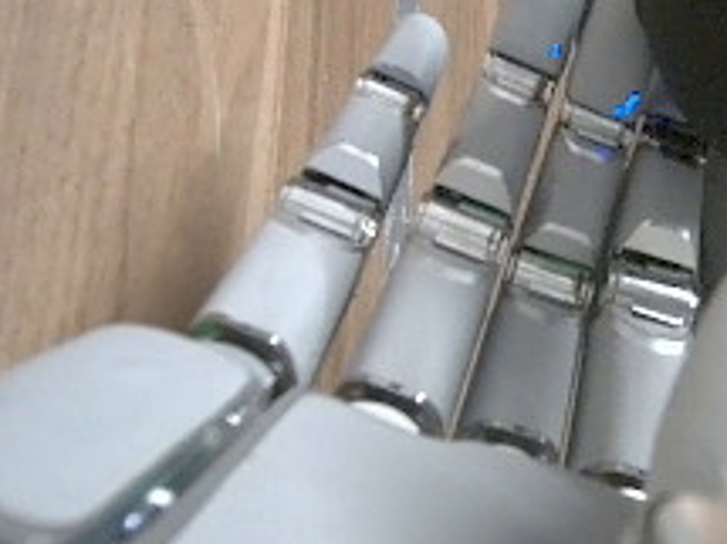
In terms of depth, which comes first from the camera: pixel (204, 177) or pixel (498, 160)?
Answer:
pixel (498, 160)
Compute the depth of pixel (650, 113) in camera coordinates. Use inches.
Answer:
approximately 4.8 inches
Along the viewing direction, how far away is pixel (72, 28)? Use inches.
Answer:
approximately 7.3 inches
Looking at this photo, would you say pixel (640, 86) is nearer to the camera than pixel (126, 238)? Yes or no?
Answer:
yes
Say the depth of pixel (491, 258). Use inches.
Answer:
approximately 4.7 inches
